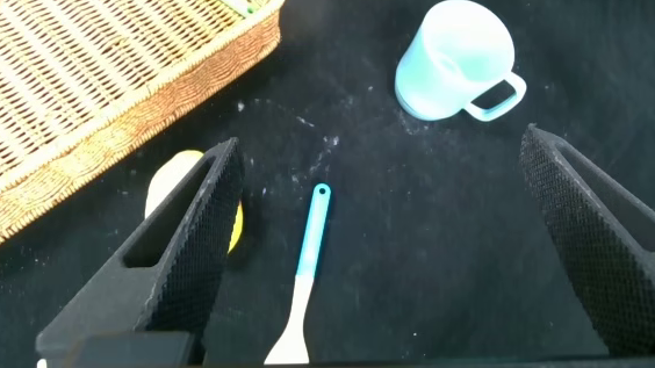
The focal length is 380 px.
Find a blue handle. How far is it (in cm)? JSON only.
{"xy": [321, 193], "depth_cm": 32.1}
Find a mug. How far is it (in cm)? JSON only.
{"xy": [458, 58], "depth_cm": 34.9}
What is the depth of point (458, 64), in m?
0.35
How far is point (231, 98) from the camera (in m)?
0.34
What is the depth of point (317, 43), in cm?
37.5
